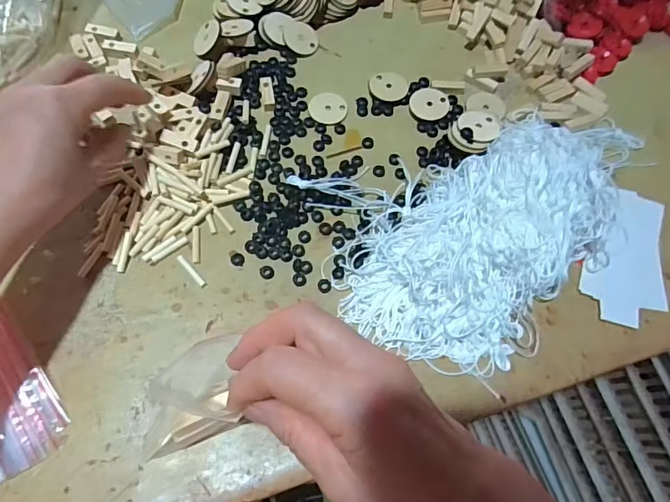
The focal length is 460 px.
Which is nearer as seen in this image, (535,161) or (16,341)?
(16,341)

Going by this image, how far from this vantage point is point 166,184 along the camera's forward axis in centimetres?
36.1

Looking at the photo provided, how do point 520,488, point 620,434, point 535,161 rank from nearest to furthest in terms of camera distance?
1. point 520,488
2. point 535,161
3. point 620,434

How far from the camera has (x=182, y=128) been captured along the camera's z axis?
1.253ft

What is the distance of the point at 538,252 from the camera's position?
337 millimetres

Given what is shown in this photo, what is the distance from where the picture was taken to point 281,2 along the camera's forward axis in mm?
425

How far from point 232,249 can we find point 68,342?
133 mm

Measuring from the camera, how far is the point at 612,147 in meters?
0.410

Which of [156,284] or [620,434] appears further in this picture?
[620,434]

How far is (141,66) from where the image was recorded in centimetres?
39.5

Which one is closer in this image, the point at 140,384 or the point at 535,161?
the point at 140,384

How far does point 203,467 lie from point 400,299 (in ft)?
0.569

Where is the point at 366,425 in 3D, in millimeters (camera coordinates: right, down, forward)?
(12, 69, 184)

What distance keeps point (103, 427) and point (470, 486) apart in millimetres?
234

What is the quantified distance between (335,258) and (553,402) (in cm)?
47.1

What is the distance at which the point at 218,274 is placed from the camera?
1.129 feet

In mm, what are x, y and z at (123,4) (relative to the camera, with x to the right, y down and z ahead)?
(-209, -243, 442)

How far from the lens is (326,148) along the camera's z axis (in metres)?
0.396

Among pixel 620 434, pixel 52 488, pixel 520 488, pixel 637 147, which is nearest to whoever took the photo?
pixel 520 488

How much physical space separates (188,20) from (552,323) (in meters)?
0.423

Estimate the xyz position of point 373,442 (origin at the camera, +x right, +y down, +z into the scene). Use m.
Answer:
(0.015, 0.076, 0.184)

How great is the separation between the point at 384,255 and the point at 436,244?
0.037m

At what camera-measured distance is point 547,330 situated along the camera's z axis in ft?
1.134
